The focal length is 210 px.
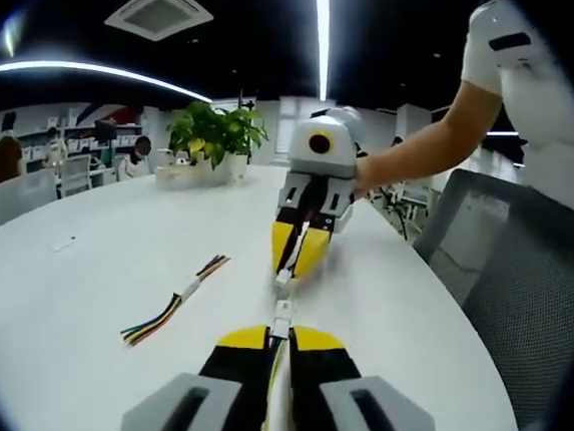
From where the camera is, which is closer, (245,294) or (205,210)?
(245,294)

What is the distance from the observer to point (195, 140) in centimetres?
61.9

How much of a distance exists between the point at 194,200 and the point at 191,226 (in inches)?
7.81

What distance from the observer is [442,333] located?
0.134 m

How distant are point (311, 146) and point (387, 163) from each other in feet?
0.515

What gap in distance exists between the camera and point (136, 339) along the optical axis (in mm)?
109

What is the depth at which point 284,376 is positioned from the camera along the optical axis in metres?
0.107

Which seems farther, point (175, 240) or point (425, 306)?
point (175, 240)

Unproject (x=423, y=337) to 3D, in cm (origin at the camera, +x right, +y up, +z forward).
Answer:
(12.1, -10.4, 13.4)

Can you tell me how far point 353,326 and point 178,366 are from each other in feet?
0.460

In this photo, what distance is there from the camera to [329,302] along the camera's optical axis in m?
0.186

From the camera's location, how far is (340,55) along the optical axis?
2845mm

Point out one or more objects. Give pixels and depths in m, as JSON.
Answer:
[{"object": "plug", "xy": [281, 328], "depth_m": 0.115}]

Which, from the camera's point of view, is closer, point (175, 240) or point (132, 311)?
point (132, 311)

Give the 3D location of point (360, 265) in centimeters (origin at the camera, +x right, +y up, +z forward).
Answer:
(9.7, -6.4, 26.2)

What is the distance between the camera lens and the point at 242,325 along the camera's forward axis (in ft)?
0.490

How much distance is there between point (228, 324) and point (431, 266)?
32.3cm

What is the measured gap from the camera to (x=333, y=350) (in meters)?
0.074
